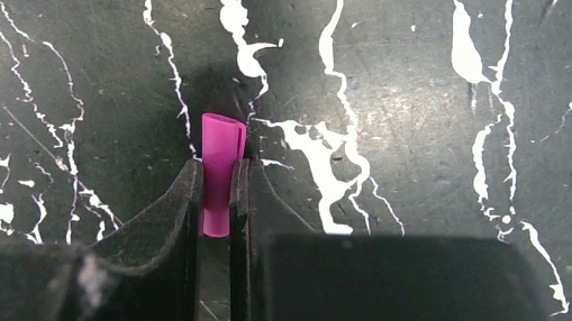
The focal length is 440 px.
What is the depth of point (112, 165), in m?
0.154
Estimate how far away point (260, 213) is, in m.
0.093
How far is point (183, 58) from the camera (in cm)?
14.4
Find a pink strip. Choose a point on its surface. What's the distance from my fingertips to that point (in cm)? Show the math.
Where the fingertips would meet: pixel (222, 168), depth: about 14.9 cm
Pink strip: pixel (225, 134), depth: about 14.2 cm
Forward = object depth - fingertip depth = 14.2 - 14.9 = -0.7 cm
Right of the fingertips: about 0.1 cm
Down from the fingertips: about -1.2 cm
Distance = sqrt(forward^2 + right^2 + down^2) = sqrt((-0.7)^2 + 0.1^2 + (-1.2)^2) = 1.4 cm
